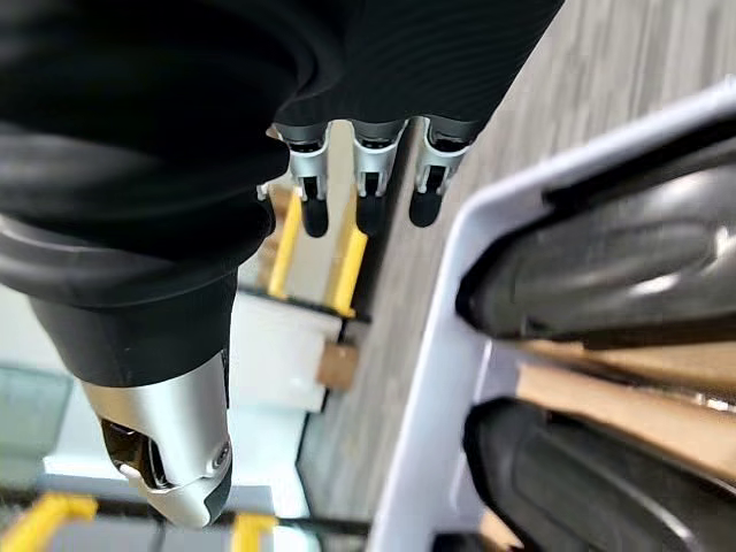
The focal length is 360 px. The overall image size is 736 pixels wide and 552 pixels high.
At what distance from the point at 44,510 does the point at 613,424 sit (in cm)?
89.2

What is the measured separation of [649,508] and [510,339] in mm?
151

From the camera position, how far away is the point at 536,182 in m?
0.325

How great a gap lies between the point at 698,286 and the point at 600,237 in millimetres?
77

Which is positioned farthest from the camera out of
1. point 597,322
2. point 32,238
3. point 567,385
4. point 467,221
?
point 467,221

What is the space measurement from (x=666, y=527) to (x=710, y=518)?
0.103 ft

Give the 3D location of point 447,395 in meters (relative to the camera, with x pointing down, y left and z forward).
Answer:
(0.124, -0.119, 0.444)

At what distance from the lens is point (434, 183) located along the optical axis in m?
0.143

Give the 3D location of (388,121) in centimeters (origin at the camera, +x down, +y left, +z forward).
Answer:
(-4.4, -0.9, 9.2)

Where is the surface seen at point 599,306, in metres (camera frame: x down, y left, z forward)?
(0.009, -0.183, 0.268)

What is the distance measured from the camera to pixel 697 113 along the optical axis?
0.224m

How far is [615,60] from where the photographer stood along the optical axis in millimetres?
734

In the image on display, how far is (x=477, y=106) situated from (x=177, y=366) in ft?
0.293

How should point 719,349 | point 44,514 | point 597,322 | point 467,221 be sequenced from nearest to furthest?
point 719,349 < point 597,322 < point 467,221 < point 44,514

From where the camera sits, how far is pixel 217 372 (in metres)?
0.073

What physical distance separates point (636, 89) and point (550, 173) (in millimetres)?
599

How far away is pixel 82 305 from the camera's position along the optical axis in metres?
0.052

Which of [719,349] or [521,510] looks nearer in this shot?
[719,349]

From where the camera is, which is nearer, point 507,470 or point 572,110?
point 507,470

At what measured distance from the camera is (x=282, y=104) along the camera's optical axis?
5.9 cm

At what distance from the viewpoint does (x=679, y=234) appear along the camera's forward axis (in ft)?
0.786

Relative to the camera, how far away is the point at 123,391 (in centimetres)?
6.4

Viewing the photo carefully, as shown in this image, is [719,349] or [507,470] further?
[507,470]
